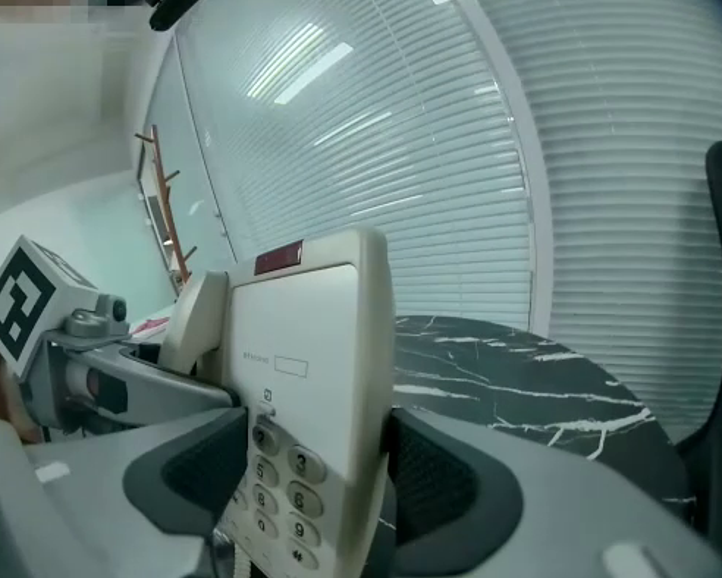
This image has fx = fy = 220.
Please report the distance between the lens and the spot at (222, 251). About 113.6 cm.
How much is the distance from the spot at (386, 113) to the spot at (430, 244)? About 33.4 cm.
Determine whether the spot at (226, 245) is positioned at a distance of less than 200 cm from the camera. Yes.
Camera-to-spot at (471, 184) range? About 44.0 cm.
I'm trying to figure out if the spot at (443, 222) or the spot at (492, 341) is closer to the camera. Which? The spot at (492, 341).
I'd like the distance from the camera to the spot at (430, 244). About 53.3 cm.
